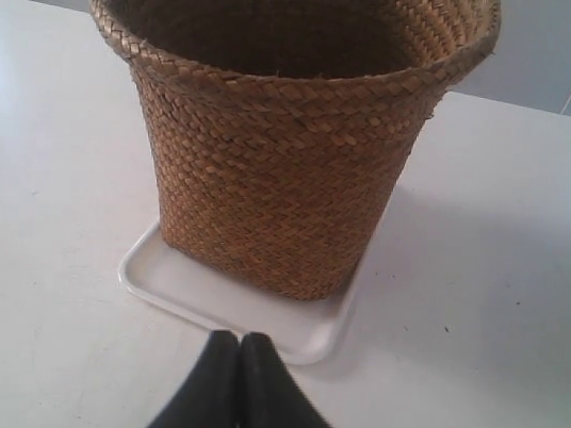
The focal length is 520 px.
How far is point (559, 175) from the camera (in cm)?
57.3
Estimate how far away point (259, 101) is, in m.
0.255
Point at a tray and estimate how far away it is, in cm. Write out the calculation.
Pixel: (221, 299)
Endpoints: (119, 278), (351, 313)
Apparent size = √((351 - 119)² + (313 - 278)²) = 235 px
Actual size ≈ 19.8 cm
Depth = focal length × actual size / apparent size = 520 × 19.8 / 235 = 43.8 cm
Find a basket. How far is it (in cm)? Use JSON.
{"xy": [295, 161], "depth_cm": 30.7}
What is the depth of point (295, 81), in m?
0.249
